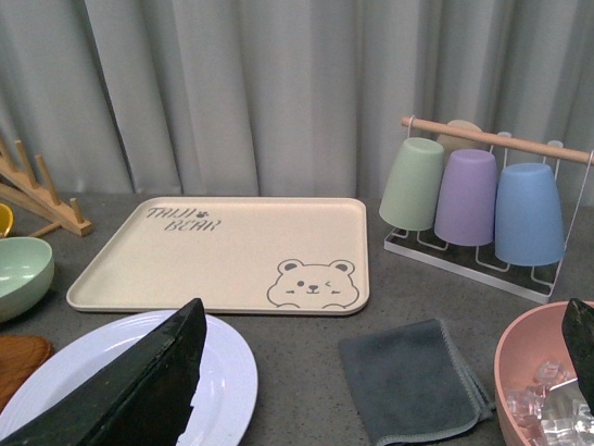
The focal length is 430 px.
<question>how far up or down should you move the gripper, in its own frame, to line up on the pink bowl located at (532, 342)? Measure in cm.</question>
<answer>It's 23.1 cm down.</answer>
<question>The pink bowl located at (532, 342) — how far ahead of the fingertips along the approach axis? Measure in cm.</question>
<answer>20.7 cm or so.</answer>
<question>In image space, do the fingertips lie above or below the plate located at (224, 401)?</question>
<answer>In the picture, the fingertips are above the plate located at (224, 401).</answer>
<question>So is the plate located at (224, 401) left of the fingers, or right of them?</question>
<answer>It's left for the plate located at (224, 401).</answer>
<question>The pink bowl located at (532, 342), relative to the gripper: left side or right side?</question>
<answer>That's right.</answer>
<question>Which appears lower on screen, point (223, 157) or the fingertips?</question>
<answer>The fingertips are lower in the 2D image.</answer>
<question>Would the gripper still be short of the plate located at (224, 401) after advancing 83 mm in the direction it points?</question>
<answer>yep</answer>
